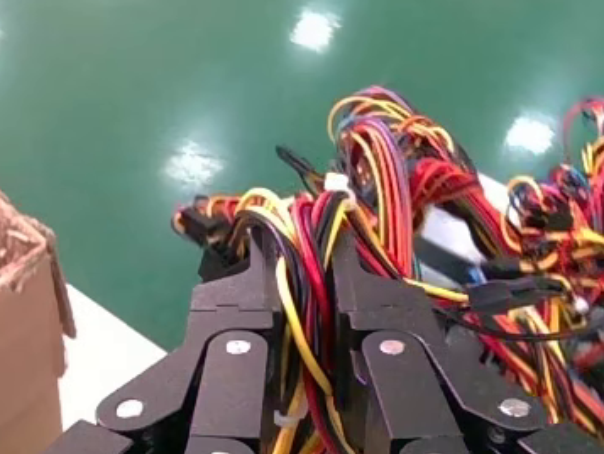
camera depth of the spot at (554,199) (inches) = 13.7
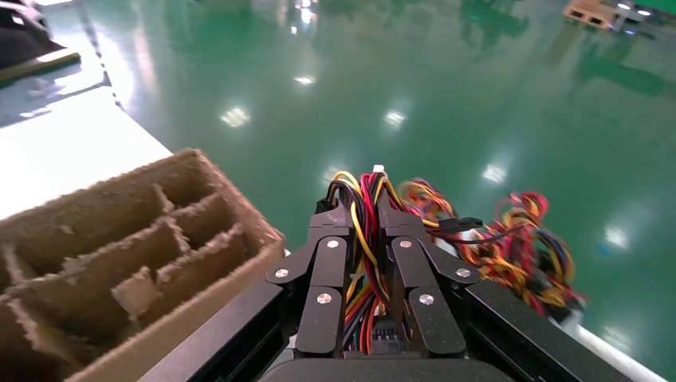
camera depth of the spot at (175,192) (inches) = 24.6
